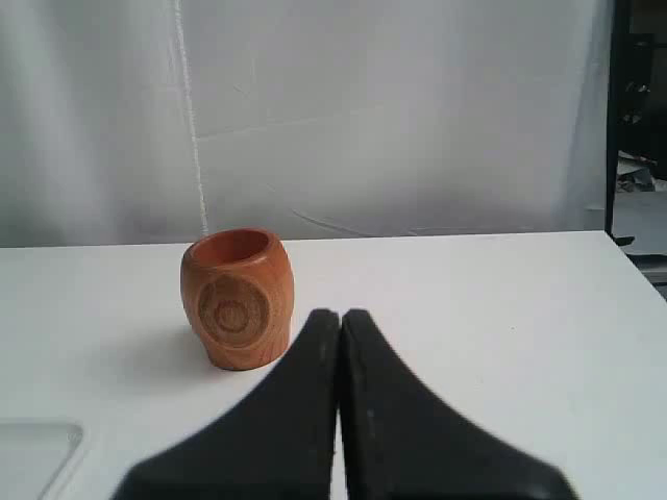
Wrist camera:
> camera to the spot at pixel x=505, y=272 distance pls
I'd say 0.627 m.
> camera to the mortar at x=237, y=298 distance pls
I'd say 0.450 m.
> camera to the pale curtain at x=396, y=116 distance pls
I'd say 0.778 m.
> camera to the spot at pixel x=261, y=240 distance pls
I'd say 0.506 m.
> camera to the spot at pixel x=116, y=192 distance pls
I'd say 0.859 m.
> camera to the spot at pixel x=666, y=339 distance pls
I'd say 0.483 m.
